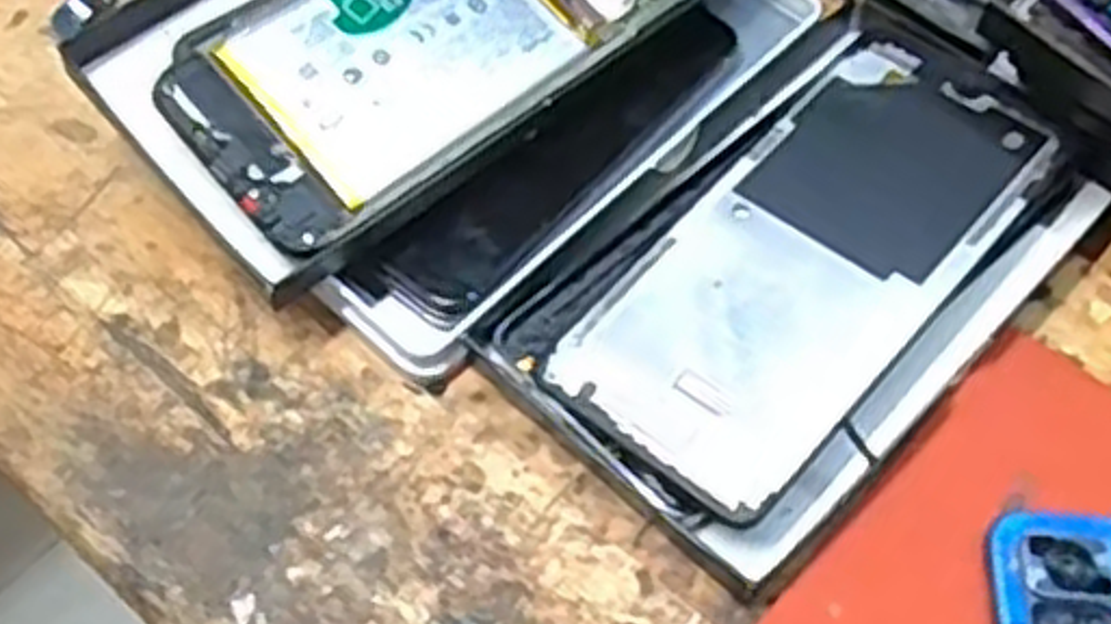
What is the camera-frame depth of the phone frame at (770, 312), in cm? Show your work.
Opposite edges: (965, 76), (637, 455)
Physical size parallel to the image plane ≈ 14.1 cm
Size in the image = sqrt((965 - 637)^2 + (455 - 76)^2) = 501 px
Focal length ≈ 1320 px
Depth = focal length * physical size / size in the image = 1320 * 14.1 / 501 = 37.1 cm
